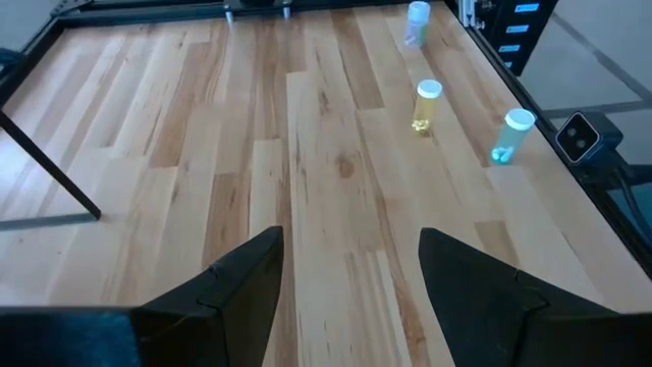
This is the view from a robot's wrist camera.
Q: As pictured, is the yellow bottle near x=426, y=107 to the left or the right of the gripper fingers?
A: right
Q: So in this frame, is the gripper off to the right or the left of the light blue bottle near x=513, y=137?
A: left
